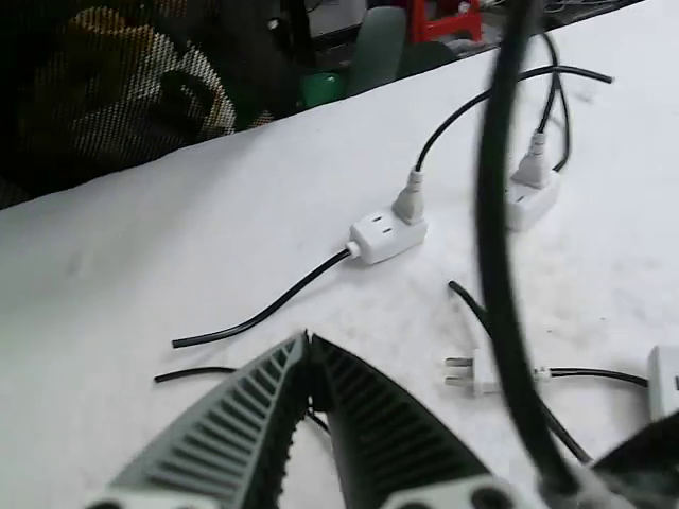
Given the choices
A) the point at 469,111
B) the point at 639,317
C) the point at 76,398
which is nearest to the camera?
the point at 639,317

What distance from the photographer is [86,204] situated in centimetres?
44.3

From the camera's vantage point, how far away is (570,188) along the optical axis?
0.34 meters

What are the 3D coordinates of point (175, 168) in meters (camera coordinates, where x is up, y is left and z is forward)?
(0.082, 0.157, 0.455)

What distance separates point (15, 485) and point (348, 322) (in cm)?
21.1

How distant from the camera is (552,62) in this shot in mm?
451

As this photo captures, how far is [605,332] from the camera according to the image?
263mm

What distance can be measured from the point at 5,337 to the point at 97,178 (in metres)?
0.18

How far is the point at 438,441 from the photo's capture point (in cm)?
8.9

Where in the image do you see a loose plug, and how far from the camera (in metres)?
[467,373], 0.262 metres

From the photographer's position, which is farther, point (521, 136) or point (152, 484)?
point (521, 136)

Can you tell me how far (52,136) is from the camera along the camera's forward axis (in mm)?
439

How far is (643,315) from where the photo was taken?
10.46 inches

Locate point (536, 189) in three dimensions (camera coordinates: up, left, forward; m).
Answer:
(0.043, -0.129, 0.317)

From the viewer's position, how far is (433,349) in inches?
10.90

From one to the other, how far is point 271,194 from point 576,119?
25.7 cm

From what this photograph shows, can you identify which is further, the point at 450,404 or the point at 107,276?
the point at 107,276

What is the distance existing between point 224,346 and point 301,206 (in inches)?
5.18
